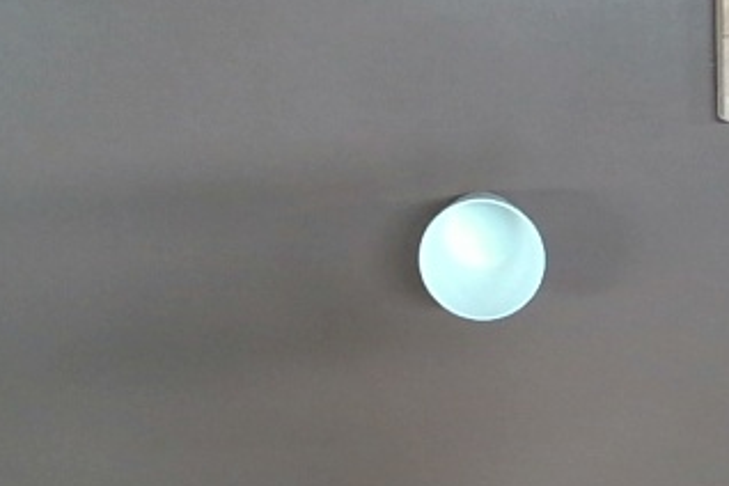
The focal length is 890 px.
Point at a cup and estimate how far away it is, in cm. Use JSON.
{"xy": [482, 253], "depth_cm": 59.7}
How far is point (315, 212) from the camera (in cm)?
61.8
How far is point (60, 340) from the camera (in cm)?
64.2
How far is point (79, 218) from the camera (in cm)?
62.1
